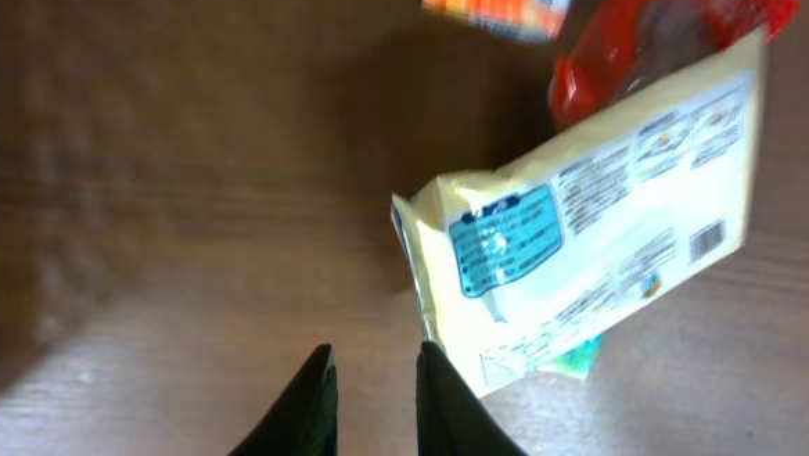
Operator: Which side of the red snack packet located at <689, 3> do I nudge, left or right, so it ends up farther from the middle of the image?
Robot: left
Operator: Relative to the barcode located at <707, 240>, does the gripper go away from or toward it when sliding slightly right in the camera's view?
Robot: toward
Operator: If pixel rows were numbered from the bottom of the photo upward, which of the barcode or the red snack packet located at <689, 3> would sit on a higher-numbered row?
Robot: the red snack packet
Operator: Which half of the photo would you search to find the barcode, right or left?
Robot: right
